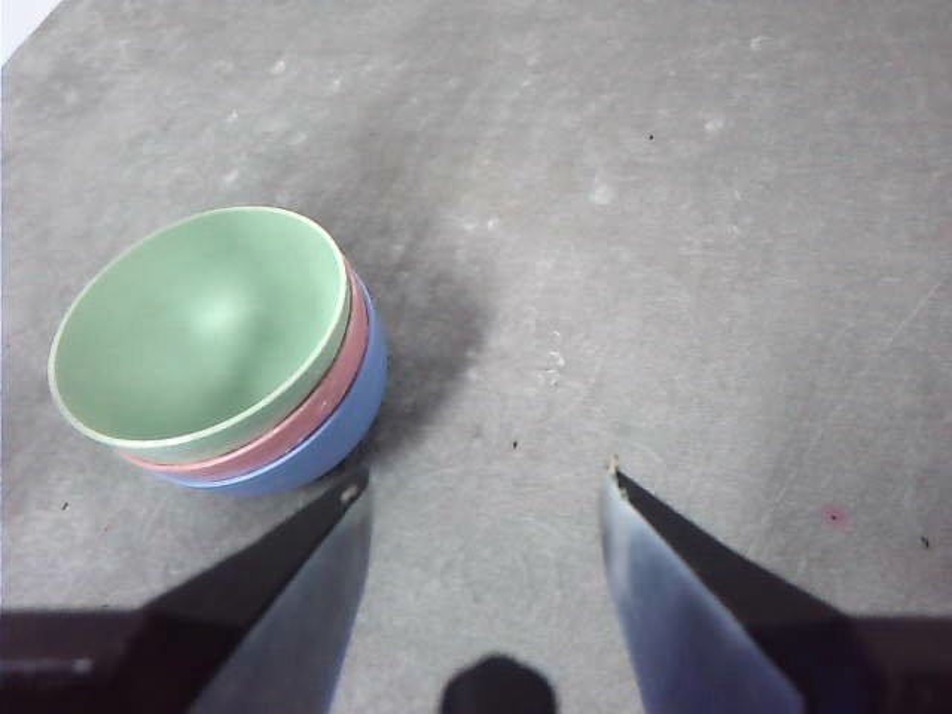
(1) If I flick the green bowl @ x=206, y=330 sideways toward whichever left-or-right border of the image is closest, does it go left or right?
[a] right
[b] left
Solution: [b] left
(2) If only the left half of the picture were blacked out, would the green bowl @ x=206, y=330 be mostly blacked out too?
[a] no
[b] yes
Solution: [b] yes
